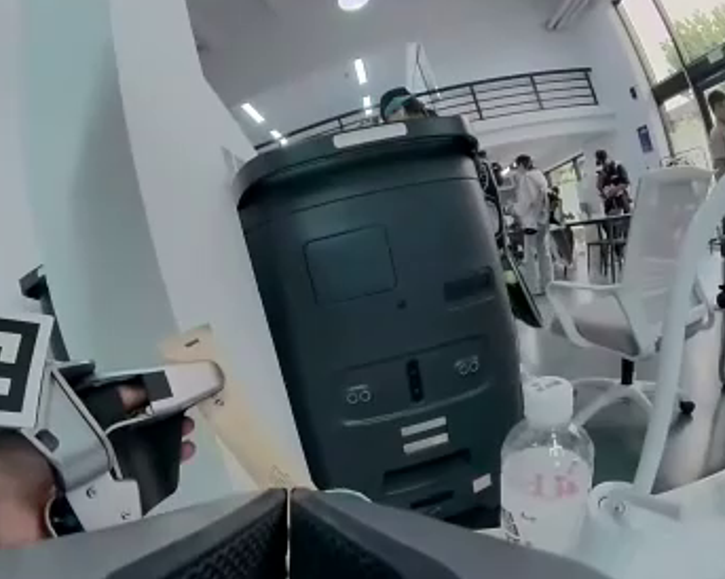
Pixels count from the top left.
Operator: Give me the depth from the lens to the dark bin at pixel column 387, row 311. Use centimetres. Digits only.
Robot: 59.4
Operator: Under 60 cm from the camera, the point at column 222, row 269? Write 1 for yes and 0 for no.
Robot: 1
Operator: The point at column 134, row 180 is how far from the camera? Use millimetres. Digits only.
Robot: 273
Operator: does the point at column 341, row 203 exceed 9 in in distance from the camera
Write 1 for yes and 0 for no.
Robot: 1
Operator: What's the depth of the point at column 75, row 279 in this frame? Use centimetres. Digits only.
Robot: 28.8
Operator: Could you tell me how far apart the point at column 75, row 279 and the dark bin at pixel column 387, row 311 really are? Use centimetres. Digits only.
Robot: 49.4
